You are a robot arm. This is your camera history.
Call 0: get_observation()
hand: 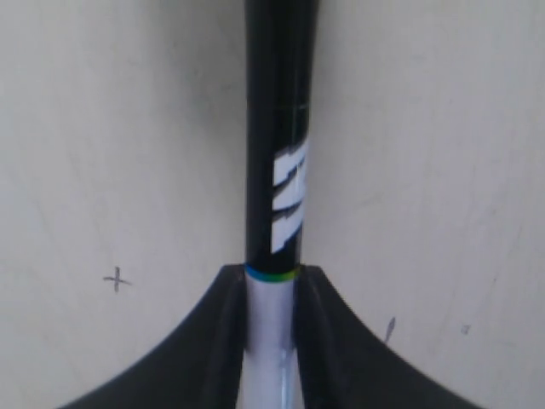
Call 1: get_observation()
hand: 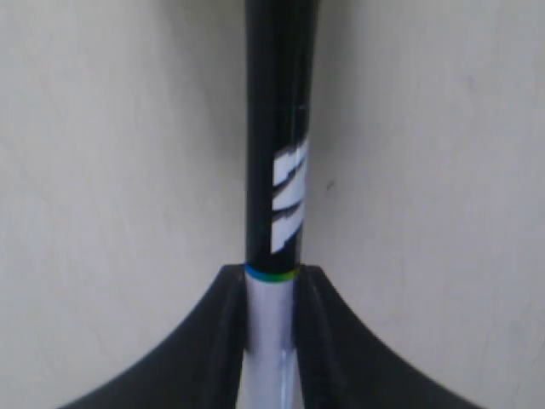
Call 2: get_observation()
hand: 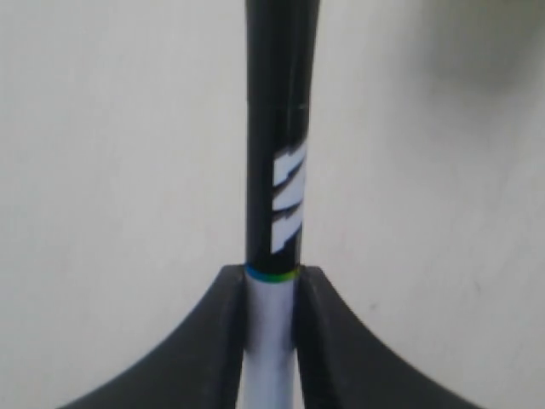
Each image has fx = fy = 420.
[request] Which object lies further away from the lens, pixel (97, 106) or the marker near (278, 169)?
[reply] pixel (97, 106)
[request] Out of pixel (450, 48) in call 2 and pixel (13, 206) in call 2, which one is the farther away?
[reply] pixel (13, 206) in call 2
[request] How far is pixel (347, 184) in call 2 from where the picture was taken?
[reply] 210 mm
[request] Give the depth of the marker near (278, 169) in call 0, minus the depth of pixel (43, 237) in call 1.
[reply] -51 mm
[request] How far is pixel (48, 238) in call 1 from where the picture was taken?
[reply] 144 mm
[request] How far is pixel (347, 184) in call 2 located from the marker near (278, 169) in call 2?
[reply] 128 mm
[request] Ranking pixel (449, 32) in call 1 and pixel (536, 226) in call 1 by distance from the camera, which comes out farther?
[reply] pixel (536, 226) in call 1
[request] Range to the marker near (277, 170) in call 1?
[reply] 91 mm
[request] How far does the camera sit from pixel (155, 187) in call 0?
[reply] 139 mm
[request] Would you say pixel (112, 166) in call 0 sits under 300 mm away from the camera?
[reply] yes
